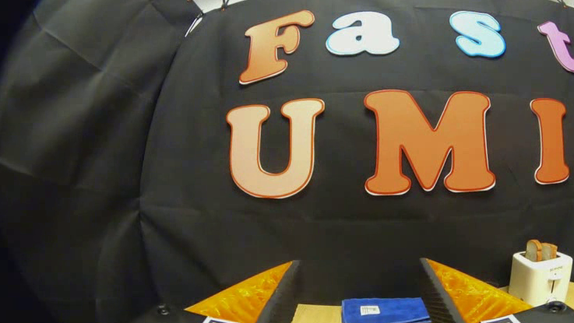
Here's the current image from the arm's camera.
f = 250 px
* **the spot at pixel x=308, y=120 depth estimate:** 26.2 inches
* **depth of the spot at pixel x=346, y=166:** 24.4 inches
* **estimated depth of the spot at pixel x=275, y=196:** 26.4 inches
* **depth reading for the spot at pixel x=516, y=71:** 17.9 inches
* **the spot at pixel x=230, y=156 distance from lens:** 28.5 inches
